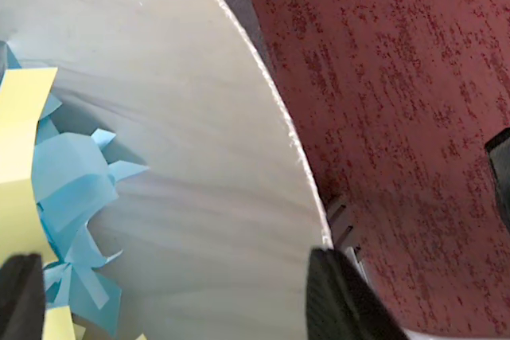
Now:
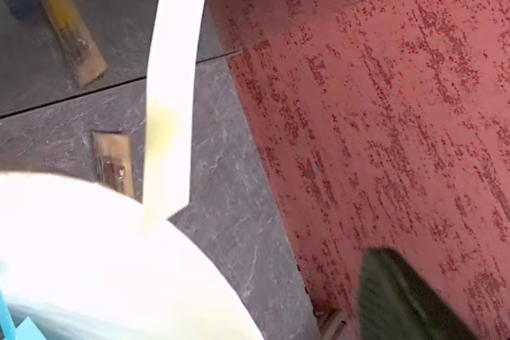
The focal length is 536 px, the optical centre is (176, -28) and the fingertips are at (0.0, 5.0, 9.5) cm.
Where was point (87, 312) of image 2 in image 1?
[95, 77]
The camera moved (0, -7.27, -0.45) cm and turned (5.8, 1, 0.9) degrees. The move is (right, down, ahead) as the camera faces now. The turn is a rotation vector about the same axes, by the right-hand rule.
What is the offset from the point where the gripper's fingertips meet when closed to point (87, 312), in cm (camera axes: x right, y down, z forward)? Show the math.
Match in image 1: (95, 77)
Lens distortion: small, but non-square pixels can throw off triangulation
Depth by eye ≈ 23.7 cm
Right of the camera ≈ -4.0 cm
Down from the camera ≈ 14.1 cm
Offset = (right, down, depth) - fingertips = (-4.0, 14.1, 23.7) - (0.0, 5.0, 9.5) = (-4.0, 9.1, 14.2) cm
If I closed now, would that point be between the fingertips? no
